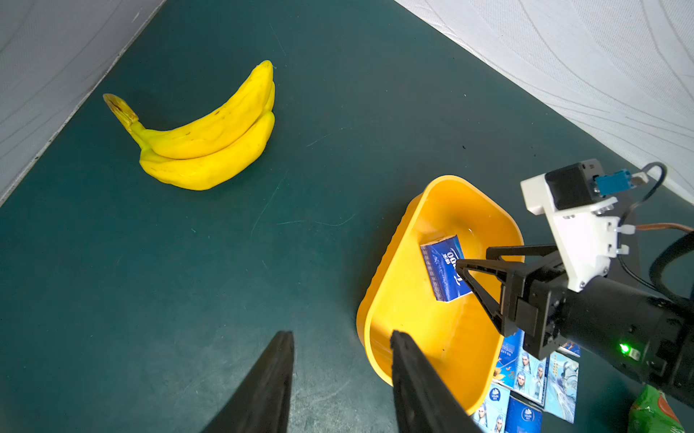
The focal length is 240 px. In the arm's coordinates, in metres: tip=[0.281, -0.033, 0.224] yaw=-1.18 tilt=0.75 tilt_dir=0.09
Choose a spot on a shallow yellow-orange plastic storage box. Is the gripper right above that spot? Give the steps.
Shallow yellow-orange plastic storage box: pixel (452, 329)
Where the gripper would land: (297, 299)
Error right in the image ≈ 0.213 m
Error up in the image ≈ -0.045 m
Image right, in the arm's axes = (cos(yaw), sin(yaw)) = (cos(-1.18), sin(-1.18)) = (0.381, -0.925)
Image up, in the arm's axes = (-sin(yaw), cos(yaw)) = (0.925, 0.381)
Move = error right × image right + error up × image up = 0.213 × (0.381, -0.925) + (-0.045) × (0.925, 0.381) = (0.040, -0.214) m
Target = tip + move = (0.281, -0.033) + (0.040, -0.214) = (0.321, -0.247) m
Distance to move = √(0.040² + (-0.214)²) = 0.218 m
Lined up (within 0.02 m)? 0.218 ≥ 0.02, so no
